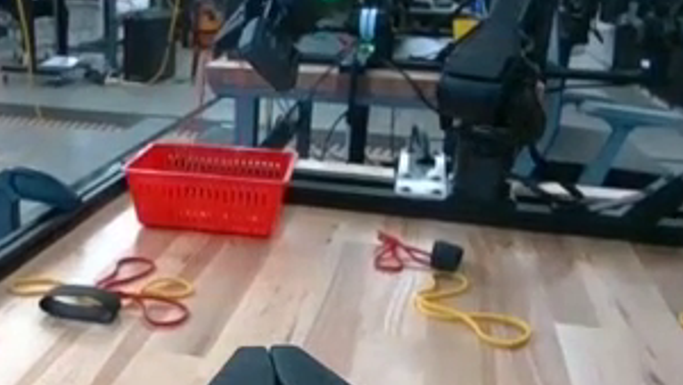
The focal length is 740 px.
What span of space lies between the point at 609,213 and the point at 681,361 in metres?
0.245

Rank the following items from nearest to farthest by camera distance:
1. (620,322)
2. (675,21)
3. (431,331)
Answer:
(431,331) → (620,322) → (675,21)

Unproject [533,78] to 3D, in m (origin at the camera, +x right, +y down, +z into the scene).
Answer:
(0.170, -0.102, 0.728)

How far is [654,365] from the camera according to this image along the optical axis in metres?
0.508

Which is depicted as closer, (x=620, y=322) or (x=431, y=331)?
(x=431, y=331)

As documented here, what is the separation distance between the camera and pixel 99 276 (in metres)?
0.554

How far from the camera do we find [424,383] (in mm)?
457

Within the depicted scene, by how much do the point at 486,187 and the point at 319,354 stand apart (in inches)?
13.27

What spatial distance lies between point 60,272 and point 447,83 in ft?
1.320

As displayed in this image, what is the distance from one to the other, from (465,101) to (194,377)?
0.407 m

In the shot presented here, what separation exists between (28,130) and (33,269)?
4311 mm

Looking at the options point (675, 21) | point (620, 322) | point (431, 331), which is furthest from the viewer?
point (675, 21)

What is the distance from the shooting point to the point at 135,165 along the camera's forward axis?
26.55 inches

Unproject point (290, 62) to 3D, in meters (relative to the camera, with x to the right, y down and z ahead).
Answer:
(-0.044, -0.103, 0.600)

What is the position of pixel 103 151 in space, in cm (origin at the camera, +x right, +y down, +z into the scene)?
(-137.3, -24.0, 412.0)

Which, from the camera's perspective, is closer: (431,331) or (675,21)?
(431,331)

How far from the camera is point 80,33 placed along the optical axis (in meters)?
5.531

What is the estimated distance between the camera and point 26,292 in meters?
0.514

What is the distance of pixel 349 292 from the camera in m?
0.573

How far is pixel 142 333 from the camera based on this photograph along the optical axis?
0.477m

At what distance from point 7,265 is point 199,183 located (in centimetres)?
18.2

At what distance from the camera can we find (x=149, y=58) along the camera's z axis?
18.128 feet
